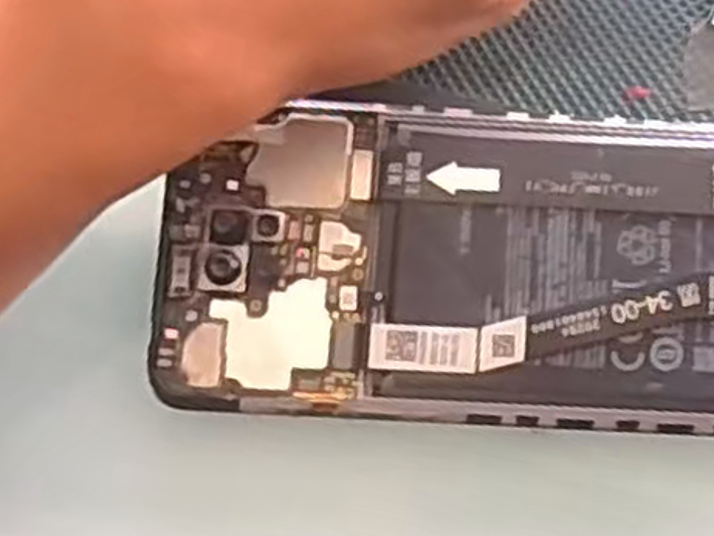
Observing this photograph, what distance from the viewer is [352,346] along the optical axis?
0.813 ft

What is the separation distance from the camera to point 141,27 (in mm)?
207

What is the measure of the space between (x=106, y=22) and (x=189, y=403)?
9.0 cm

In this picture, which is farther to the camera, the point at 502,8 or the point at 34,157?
the point at 502,8

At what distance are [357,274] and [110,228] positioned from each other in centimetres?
7.6

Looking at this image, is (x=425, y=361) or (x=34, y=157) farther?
(x=425, y=361)

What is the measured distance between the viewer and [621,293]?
24.1 cm

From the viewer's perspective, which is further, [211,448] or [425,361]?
[211,448]

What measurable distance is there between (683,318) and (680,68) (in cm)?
6.6

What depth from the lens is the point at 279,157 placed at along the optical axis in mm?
258

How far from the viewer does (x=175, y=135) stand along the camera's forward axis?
21.6cm

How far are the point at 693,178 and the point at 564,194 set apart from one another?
0.102ft

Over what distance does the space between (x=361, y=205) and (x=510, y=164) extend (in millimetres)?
36

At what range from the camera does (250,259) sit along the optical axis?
0.254 m

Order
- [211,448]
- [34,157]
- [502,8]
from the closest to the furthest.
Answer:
[34,157], [502,8], [211,448]

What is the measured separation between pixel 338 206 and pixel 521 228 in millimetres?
43

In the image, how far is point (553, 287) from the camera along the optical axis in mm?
244

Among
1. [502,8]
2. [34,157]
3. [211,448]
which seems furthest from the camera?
[211,448]

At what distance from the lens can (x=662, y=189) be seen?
0.803 ft

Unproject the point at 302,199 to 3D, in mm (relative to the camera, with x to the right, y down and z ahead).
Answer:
(-12, -16, 256)

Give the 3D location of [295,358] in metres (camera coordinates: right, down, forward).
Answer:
(-0.013, 0.021, 0.249)

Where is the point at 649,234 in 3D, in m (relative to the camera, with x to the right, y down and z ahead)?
(0.069, -0.008, 0.244)

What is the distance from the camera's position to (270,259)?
0.254 m
